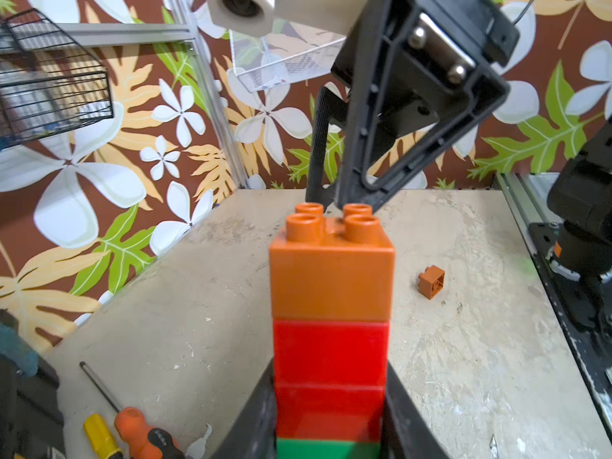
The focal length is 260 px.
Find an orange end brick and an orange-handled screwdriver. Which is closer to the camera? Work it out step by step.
Orange end brick: at (432, 278), depth ≈ 36.2 cm
Orange-handled screwdriver: at (151, 442), depth ≈ 25.0 cm
Comparison: 25.0 < 36.2
Answer: orange-handled screwdriver
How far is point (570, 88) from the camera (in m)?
0.49
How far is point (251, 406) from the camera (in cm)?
7.0
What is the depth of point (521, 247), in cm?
42.5
